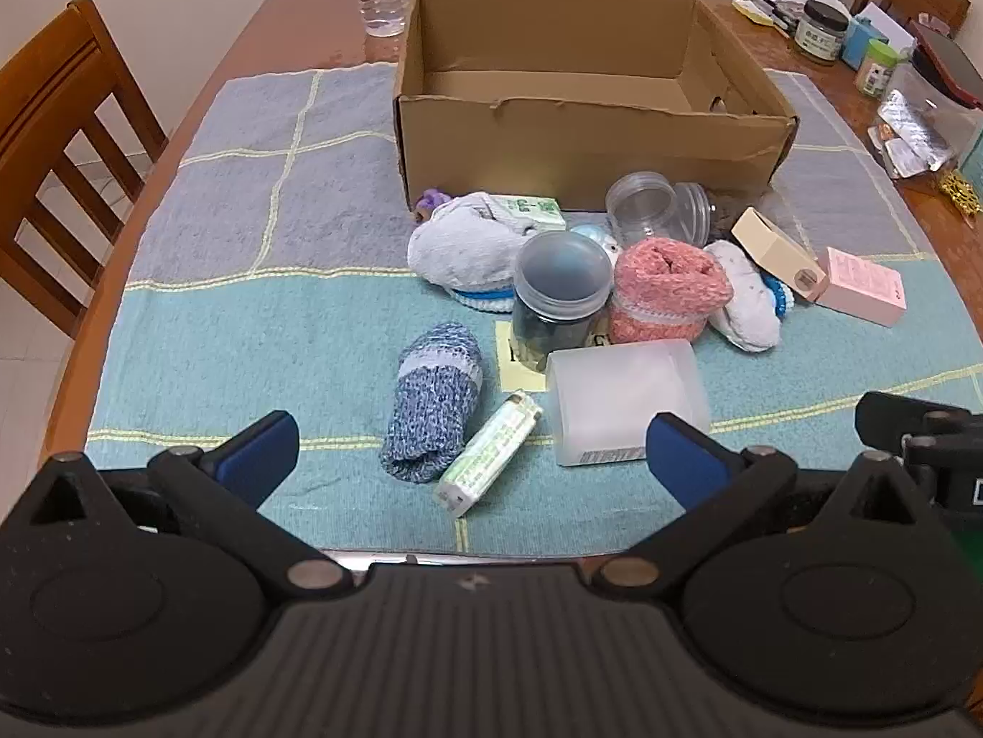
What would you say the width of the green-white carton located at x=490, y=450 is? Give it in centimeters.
Roughly 2.2 centimeters.
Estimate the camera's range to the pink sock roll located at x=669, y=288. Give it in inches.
10.7 inches from the camera.
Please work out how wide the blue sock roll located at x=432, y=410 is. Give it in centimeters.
Around 4.3 centimeters across.
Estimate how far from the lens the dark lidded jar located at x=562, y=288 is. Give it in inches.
About 10.8 inches.
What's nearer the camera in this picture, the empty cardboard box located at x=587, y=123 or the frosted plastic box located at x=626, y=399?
It's the frosted plastic box.
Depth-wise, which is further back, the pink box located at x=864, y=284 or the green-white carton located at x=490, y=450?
I think the pink box.
